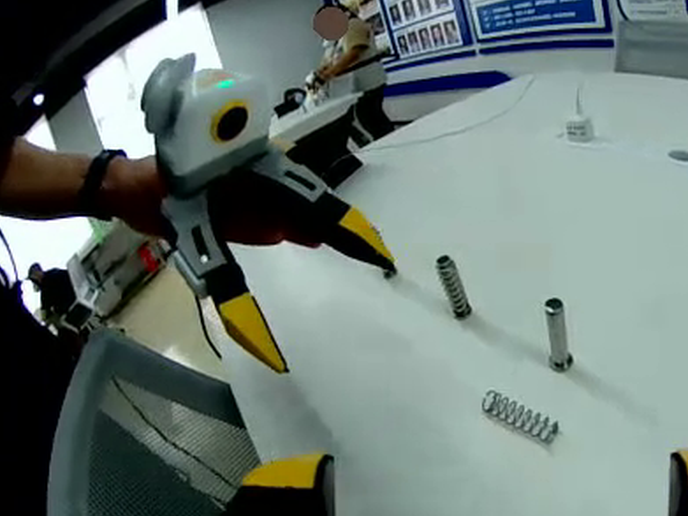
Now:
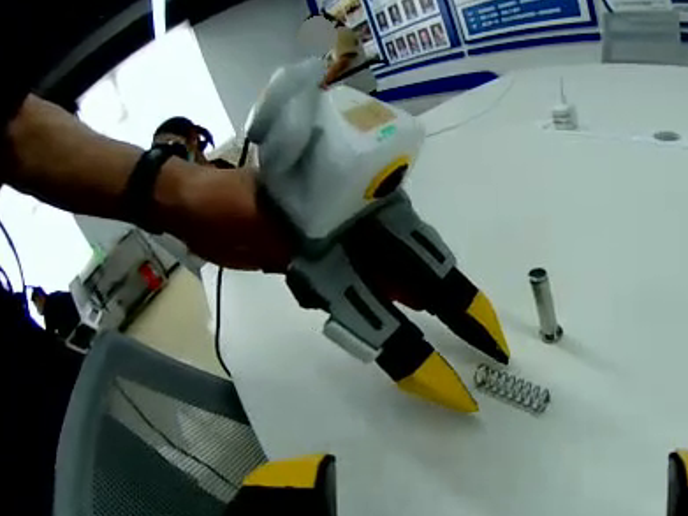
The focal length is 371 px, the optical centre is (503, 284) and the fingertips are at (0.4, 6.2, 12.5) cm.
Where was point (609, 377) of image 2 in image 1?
[619, 410]
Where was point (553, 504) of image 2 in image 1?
out of view
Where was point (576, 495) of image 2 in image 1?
out of view
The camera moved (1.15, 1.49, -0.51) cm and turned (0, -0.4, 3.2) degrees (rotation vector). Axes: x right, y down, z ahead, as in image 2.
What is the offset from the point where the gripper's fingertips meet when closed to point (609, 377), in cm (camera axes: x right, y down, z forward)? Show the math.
Same point in image 1: (619, 410)
Lens distortion: too large to triangulate
Estimated depth ~ 22.5 cm
Right of the camera ~ 6.8 cm
Down from the camera ~ 5.9 cm
Offset = (right, down, depth) - fingertips = (6.8, 5.9, 22.5) - (0.4, 6.2, 12.5) = (6.4, -0.3, 10.0) cm
Would the fingertips close on that exact spot? no
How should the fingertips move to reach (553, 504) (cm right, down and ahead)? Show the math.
Same point in image 1: out of view, so can't triangulate
Estimated depth ~ 17.3 cm
Right of the camera ~ 2.7 cm
Down from the camera ~ 11.8 cm
Offset = (right, down, depth) - fingertips = (2.7, 11.8, 17.3) - (0.4, 6.2, 12.5) = (2.3, 5.6, 4.8) cm
Would the fingertips close on that exact spot? no
